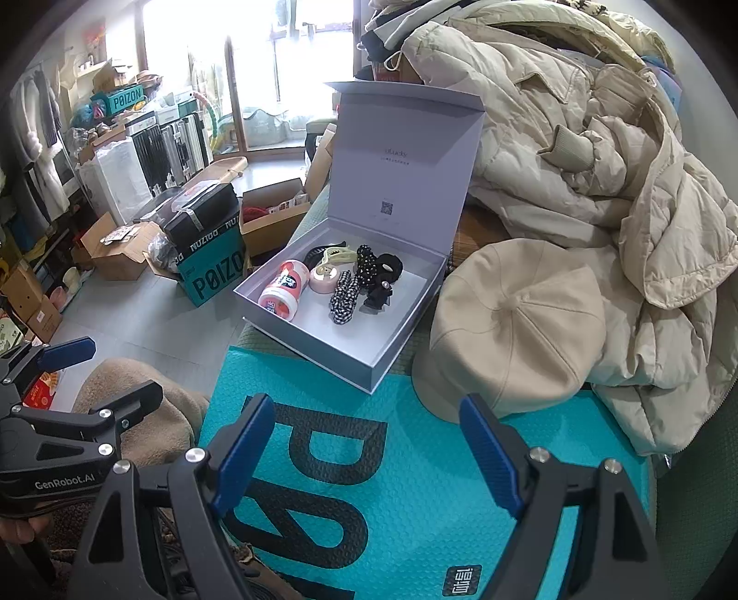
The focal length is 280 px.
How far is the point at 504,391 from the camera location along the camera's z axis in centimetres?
23.6

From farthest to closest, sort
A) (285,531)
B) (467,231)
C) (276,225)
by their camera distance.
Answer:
(276,225)
(467,231)
(285,531)

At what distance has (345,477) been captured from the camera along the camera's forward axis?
0.27m

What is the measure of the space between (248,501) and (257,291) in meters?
0.28

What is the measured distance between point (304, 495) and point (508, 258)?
0.36 meters

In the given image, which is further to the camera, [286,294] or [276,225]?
[276,225]

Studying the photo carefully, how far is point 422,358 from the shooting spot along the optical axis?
35.2 cm

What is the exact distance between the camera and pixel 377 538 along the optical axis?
0.23 metres

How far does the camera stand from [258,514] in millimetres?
243

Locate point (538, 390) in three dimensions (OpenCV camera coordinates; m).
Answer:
(0.153, 0.063, 0.225)

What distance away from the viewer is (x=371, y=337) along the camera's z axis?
0.39m

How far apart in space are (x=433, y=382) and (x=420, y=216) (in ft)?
0.78

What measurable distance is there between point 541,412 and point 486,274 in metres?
0.19

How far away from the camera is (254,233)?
0.73 metres

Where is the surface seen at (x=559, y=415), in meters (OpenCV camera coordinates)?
(0.238, 0.119, 0.291)

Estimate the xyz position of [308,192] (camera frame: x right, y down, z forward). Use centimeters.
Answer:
(-22.0, -44.6, 89.6)

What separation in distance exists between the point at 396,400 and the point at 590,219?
1.158ft

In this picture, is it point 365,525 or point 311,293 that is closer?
point 365,525

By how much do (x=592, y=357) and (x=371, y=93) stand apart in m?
0.42

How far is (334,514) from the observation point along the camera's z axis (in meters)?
0.25

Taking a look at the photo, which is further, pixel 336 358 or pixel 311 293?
pixel 311 293

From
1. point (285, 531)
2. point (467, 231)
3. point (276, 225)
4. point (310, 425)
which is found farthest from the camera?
point (276, 225)

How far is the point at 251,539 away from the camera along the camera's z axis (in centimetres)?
22.3
